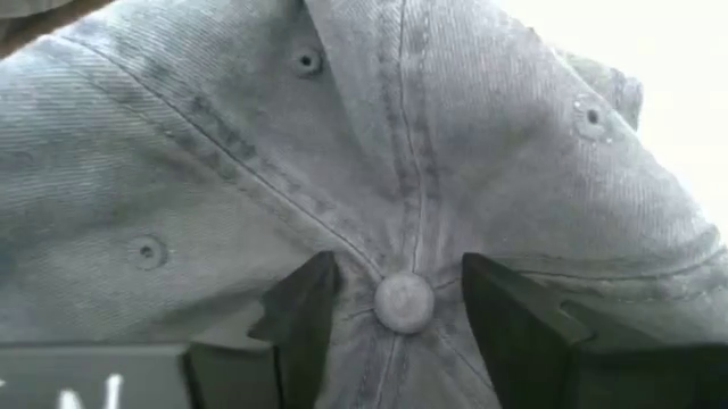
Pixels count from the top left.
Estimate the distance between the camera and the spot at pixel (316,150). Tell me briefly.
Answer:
The spot at pixel (316,150) sits about 112 millimeters away.
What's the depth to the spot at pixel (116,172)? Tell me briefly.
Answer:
97 millimeters, roughly.
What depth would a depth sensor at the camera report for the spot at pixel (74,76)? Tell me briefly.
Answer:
85 millimeters.
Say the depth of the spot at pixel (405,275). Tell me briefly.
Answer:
Approximately 107 millimeters.
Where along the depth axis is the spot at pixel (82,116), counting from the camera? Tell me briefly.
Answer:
89 millimeters or so.
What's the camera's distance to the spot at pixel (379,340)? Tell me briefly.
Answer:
The depth is 106 millimeters.
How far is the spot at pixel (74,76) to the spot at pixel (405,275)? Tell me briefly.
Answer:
The distance is about 97 millimeters.
